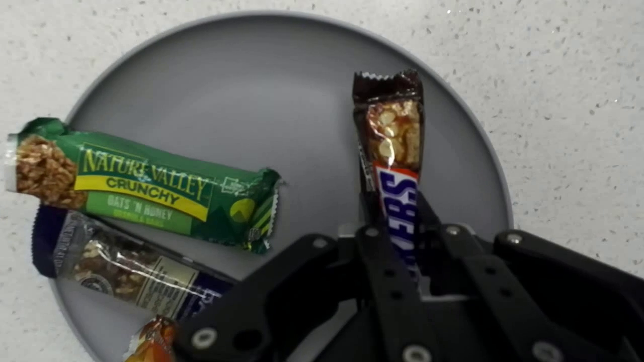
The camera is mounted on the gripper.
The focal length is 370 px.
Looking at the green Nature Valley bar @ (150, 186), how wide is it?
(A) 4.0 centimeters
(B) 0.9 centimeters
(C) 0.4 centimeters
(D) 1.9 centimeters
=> (A)
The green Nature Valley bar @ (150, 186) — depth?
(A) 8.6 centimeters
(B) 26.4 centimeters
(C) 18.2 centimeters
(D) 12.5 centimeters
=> (C)
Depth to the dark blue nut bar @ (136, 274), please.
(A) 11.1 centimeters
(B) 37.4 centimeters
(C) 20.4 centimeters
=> (C)
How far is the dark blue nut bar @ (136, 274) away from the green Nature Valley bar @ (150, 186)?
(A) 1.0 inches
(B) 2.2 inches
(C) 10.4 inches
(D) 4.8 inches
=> (B)
